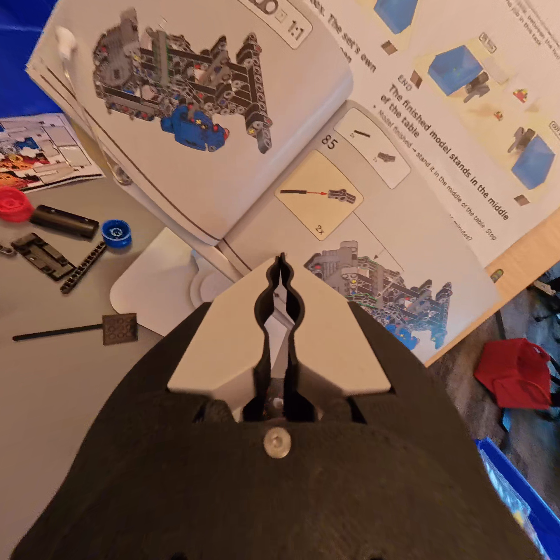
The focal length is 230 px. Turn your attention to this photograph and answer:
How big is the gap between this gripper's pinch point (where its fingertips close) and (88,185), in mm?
317

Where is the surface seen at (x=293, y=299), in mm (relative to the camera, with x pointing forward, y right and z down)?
(101, 6, 8)

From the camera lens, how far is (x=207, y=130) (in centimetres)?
13.6

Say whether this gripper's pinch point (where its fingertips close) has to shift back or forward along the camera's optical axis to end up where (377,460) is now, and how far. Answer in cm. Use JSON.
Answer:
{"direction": "back", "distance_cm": 10.6}

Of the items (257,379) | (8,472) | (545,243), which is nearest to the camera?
(257,379)

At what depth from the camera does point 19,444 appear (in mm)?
207

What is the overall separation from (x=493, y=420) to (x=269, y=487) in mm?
2382

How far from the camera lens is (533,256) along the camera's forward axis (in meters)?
0.17

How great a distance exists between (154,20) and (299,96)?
0.315ft

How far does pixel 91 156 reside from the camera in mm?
324

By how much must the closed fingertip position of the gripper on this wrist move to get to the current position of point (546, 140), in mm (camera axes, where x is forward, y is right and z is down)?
(1, 173, -76)

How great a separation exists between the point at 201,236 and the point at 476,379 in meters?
2.31

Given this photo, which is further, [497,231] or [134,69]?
[497,231]

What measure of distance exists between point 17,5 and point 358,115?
0.52 metres

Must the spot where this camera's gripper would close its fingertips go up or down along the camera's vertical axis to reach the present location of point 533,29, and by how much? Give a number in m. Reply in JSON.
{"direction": "up", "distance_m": 0.139}

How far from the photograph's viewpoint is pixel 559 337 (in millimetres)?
2710

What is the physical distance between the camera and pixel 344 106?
5.62 inches

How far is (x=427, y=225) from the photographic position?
152 millimetres

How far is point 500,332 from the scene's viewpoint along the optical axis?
215.5 cm

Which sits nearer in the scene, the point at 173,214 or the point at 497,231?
the point at 173,214

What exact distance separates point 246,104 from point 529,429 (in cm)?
281.8

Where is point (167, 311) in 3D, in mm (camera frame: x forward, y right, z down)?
(296, -142, 40)

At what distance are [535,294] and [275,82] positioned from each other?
419.2 centimetres

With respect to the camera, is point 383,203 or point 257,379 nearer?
point 257,379

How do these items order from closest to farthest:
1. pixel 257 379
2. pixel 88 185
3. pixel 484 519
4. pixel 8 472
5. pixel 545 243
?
1. pixel 484 519
2. pixel 257 379
3. pixel 545 243
4. pixel 8 472
5. pixel 88 185

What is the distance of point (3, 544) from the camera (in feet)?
0.61

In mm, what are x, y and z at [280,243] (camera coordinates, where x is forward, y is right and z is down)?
(151, 0, -23)
